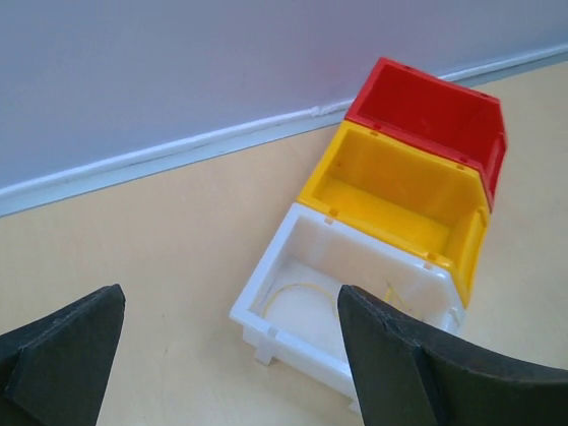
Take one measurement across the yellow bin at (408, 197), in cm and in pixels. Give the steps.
Actual span: about 17.8 cm
Edges: (327, 148), (481, 245)
Span in the image = sqrt((481 - 327)^2 + (245 - 148)^2) = 182 px
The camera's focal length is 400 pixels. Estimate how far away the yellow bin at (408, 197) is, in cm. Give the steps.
Distance from the camera = focal length * actual span / span in the image = 400 * 17.8 / 182 = 39.1 cm
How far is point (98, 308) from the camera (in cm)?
12.5
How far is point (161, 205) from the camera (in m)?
0.435
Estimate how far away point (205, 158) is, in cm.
48.0
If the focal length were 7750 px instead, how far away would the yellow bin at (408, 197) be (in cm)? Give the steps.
Distance from the camera = focal length * actual span / span in the image = 7750 * 17.8 / 182 = 758.0 cm
